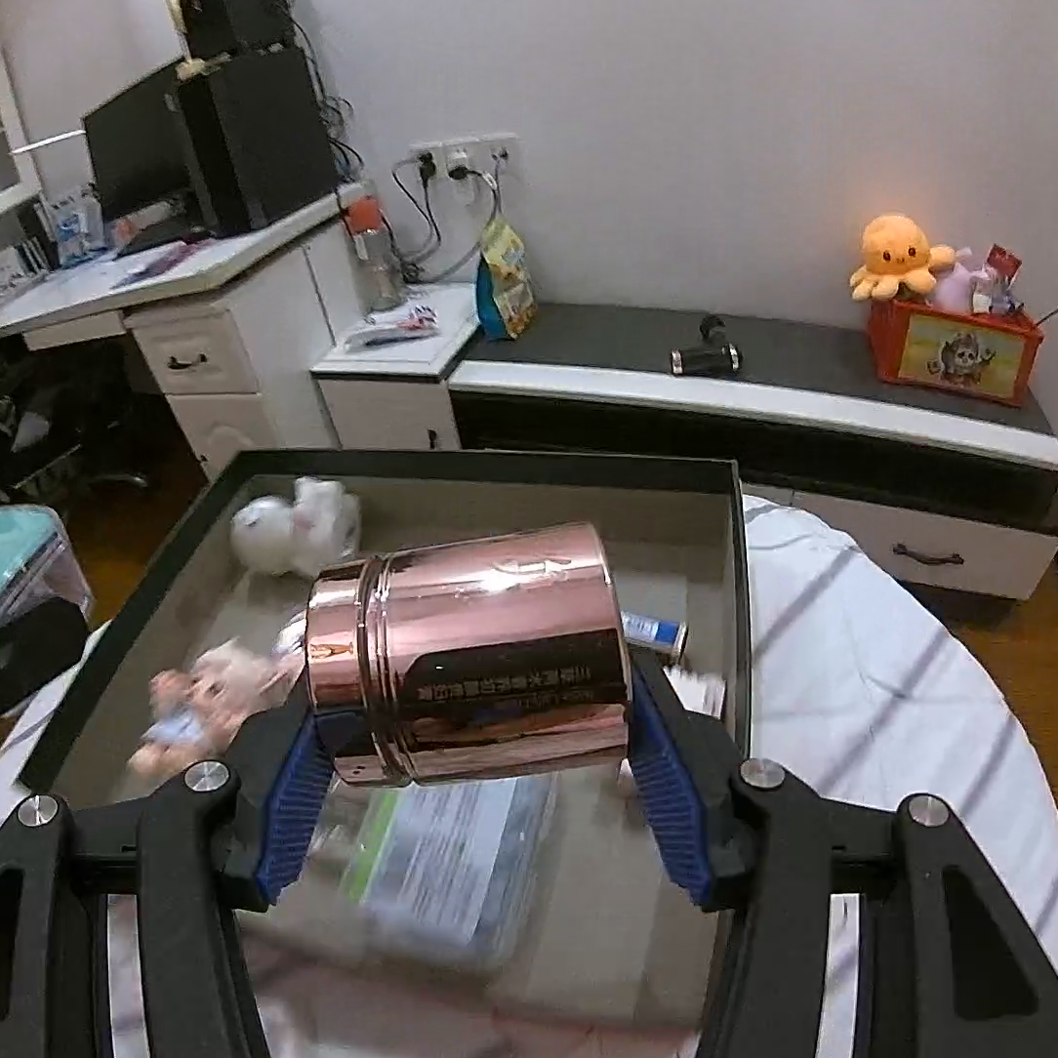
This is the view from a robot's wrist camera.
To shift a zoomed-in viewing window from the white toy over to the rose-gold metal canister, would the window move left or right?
right

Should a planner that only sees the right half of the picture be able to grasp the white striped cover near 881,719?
yes

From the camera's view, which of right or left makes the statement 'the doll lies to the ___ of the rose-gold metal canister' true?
left

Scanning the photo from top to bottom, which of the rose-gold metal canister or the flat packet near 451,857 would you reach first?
the rose-gold metal canister

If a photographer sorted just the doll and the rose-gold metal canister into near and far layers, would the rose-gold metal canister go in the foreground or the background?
the foreground

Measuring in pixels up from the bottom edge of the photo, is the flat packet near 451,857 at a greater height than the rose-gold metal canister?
no

